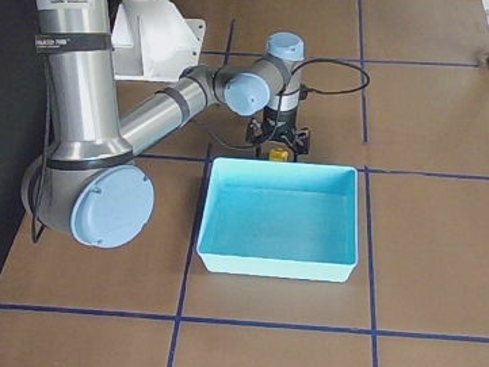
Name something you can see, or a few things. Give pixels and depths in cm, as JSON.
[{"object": "turquoise plastic bin", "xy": [286, 220], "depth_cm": 114.9}]
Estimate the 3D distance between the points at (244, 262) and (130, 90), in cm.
65.4
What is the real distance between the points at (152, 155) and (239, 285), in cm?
41.9
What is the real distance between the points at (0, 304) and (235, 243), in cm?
50.1
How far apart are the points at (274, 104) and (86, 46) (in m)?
0.49
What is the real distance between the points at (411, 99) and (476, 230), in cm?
42.1
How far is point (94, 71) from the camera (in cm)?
63.7
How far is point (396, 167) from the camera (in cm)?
124.4
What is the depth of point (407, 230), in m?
1.14
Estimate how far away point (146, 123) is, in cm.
88.5
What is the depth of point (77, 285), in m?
1.06
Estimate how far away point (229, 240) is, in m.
1.12
